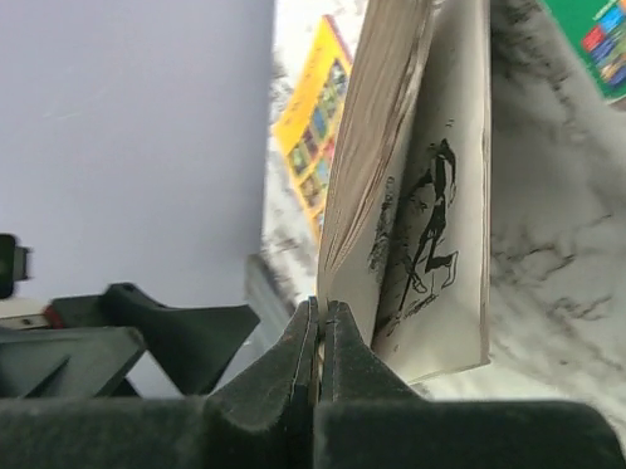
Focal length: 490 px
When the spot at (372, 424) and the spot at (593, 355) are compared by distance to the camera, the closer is the spot at (372, 424).
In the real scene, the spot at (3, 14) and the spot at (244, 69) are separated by 22.0 centimeters, point to point.
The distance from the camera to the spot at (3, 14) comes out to 45.4 centimeters.
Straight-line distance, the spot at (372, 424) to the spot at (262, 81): 56.6 centimeters.
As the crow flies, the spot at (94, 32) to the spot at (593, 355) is 49.7 centimeters.
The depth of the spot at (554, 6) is 18.3 centimeters.
